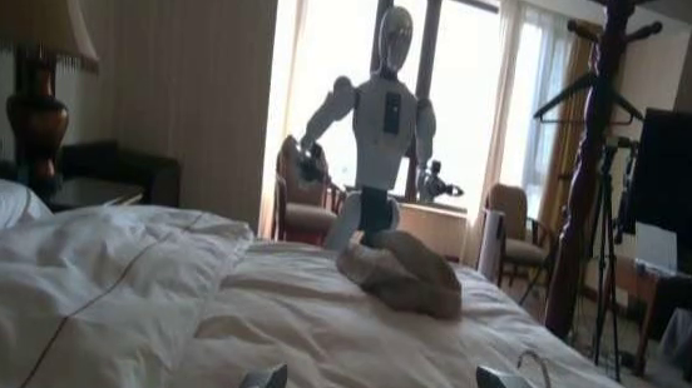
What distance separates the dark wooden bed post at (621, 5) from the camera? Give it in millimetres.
1381 millimetres
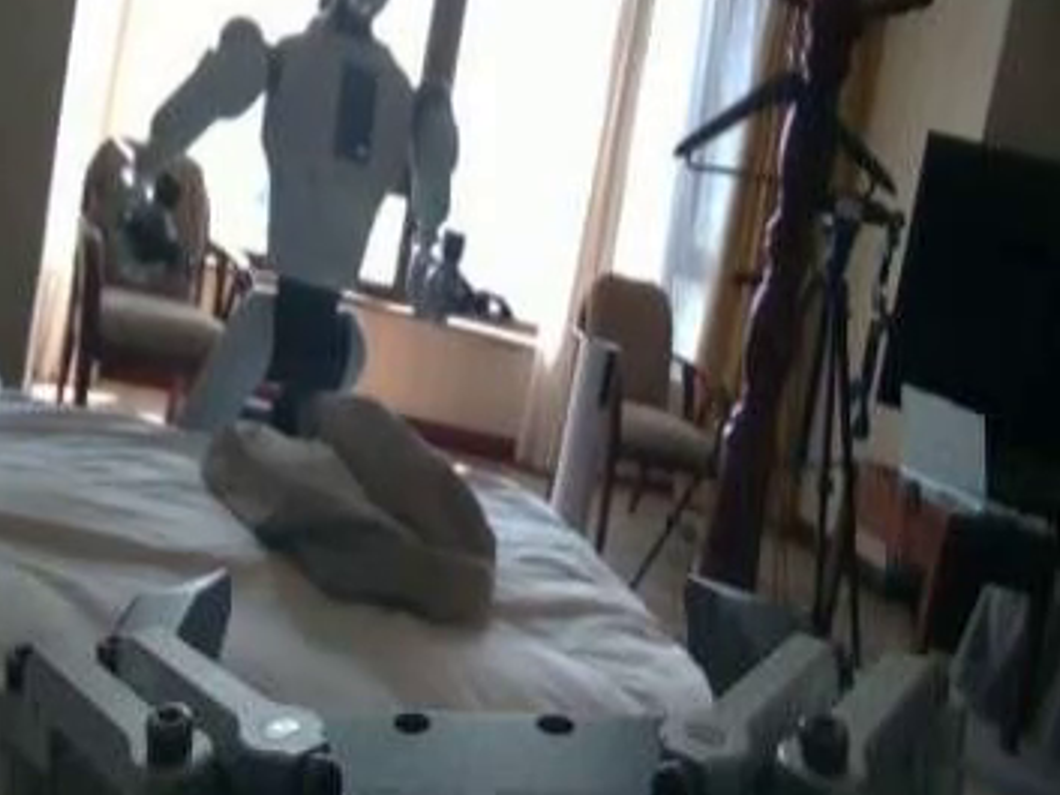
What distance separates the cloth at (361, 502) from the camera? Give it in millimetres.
1346 millimetres
